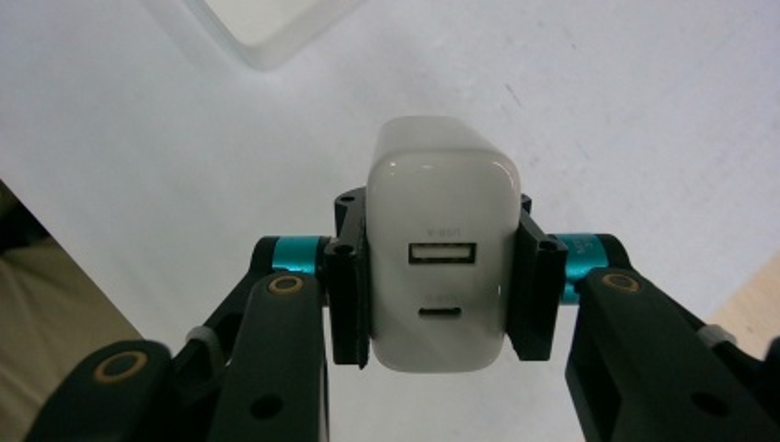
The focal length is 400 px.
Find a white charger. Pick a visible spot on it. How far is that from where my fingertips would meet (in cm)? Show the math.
Where the fingertips would meet: pixel (420, 251), depth ≈ 11.2 cm
White charger: pixel (442, 190), depth ≈ 8.7 cm
Forward = object depth - fingertip depth = 8.7 - 11.2 = -2.5 cm
Right of the fingertips ≈ 0.3 cm
Down from the fingertips ≈ -1.5 cm
Straight-line distance = √(forward² + right² + down²) = √((-2.5)² + 0.3² + (-1.5)²) = 2.9 cm
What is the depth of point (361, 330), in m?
0.09
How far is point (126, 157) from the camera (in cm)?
20.2
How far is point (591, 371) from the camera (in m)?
0.07
